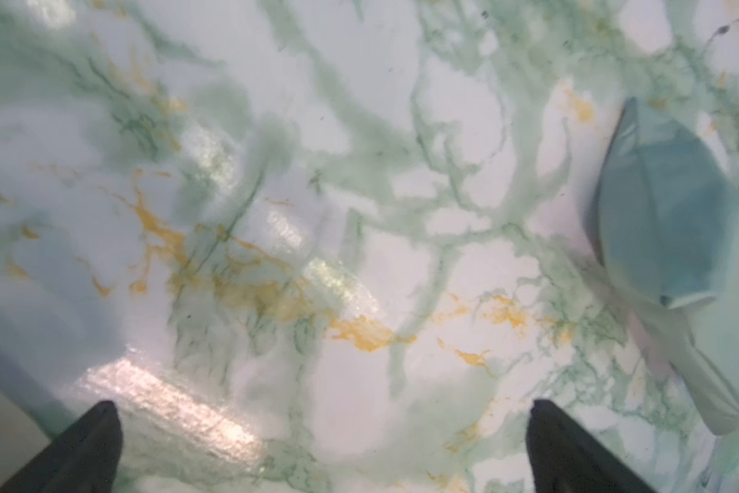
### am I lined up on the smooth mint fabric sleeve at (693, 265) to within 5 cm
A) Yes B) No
B

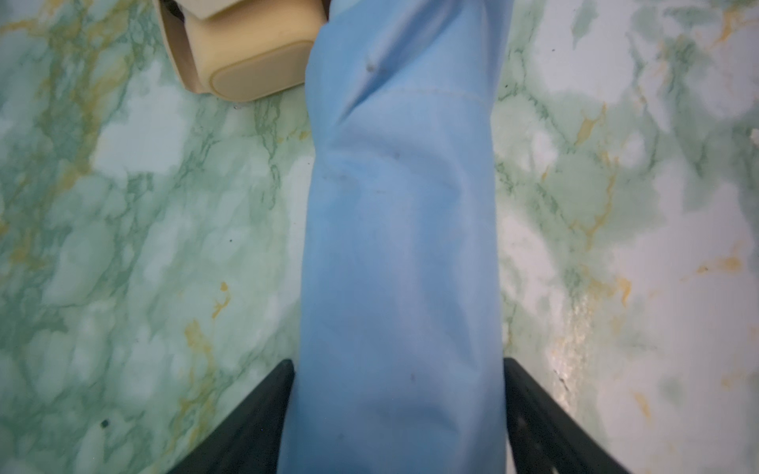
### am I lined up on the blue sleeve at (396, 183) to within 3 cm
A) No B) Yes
A

